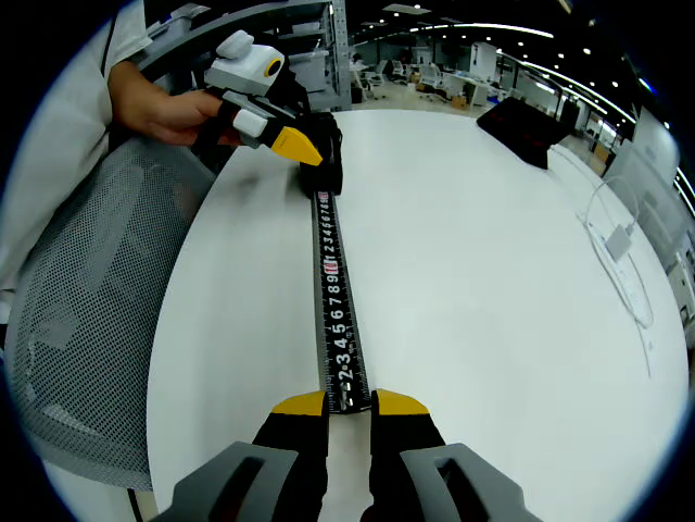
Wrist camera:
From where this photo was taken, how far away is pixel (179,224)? approx. 243 mm
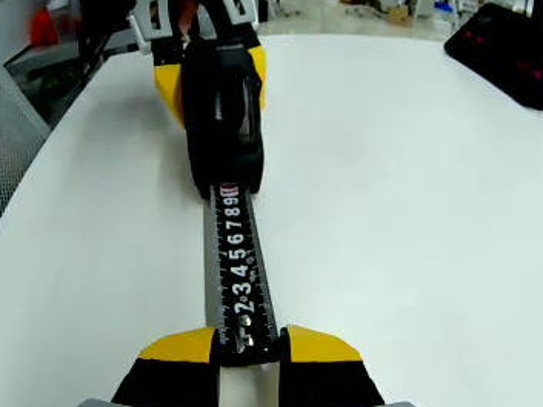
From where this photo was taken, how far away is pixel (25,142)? approx. 249 mm
